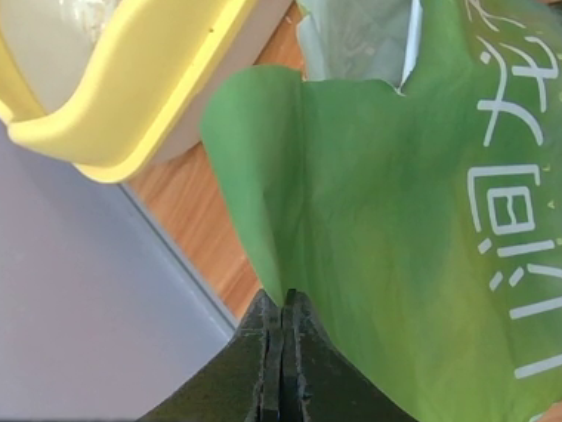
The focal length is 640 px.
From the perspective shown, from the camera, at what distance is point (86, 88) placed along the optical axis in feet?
1.421

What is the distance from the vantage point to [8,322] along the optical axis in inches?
20.25

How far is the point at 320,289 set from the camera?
0.493 ft

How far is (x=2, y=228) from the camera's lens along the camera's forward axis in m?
0.588

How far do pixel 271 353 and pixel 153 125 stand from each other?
398 millimetres

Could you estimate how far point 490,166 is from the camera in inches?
7.97

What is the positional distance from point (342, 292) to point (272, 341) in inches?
1.98

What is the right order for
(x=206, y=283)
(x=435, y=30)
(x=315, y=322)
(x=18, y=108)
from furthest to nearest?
(x=206, y=283) > (x=18, y=108) > (x=435, y=30) > (x=315, y=322)

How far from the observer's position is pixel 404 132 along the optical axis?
176 mm

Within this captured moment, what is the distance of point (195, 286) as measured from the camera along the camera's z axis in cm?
64.3

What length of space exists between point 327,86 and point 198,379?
93mm

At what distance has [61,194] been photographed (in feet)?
2.195

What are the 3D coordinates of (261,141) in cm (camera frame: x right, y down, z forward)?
(-0.4, -1.5, 14.1)

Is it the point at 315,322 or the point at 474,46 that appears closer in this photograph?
the point at 315,322

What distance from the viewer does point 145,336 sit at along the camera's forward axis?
22.89 inches

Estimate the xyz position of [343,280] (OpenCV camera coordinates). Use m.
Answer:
(0.016, 0.017, 0.158)

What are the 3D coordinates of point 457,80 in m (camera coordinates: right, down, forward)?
(0.053, -0.039, 0.191)

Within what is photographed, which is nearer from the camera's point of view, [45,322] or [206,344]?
[45,322]

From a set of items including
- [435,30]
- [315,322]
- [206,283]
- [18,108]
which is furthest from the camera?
[206,283]

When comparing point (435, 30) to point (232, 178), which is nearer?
point (232, 178)

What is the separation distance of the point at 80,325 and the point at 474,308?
1.429ft

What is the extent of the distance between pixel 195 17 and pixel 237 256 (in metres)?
0.213

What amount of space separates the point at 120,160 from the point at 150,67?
9.1 cm
